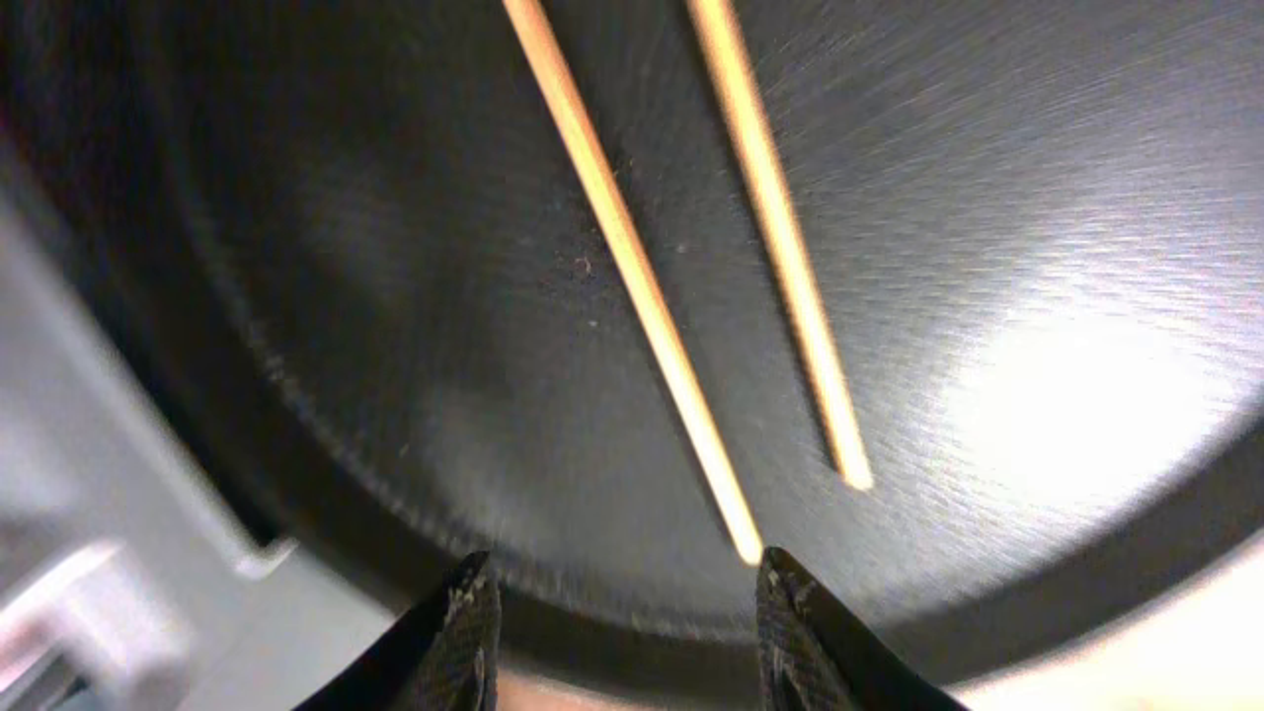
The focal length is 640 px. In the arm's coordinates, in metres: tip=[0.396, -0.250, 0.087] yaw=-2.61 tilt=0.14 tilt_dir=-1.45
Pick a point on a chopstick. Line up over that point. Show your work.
Chopstick: pixel (668, 362)
Spot straight below the gripper: (612, 373)
Gap right in the image ≈ 0.016 m
Gap up in the image ≈ 0.004 m
Image right, in the arm's axes = (cos(yaw), sin(yaw)) = (cos(-2.61), sin(-2.61)) = (-0.862, -0.507)
Image up, in the arm's axes = (-sin(yaw), cos(yaw)) = (0.507, -0.862)
Move = gap right * image right + gap up * image up = 0.016 * (-0.862, -0.507) + 0.004 * (0.507, -0.862) = (-0.012, -0.012) m
Target = tip + move = (0.396, -0.250) + (-0.012, -0.012) = (0.384, -0.262) m
Length of the move = sqrt((-0.012)^2 + (-0.012)^2) = 0.017 m
Lined up before the move (within 0.02 m)? 0.017 < 0.02, so yes
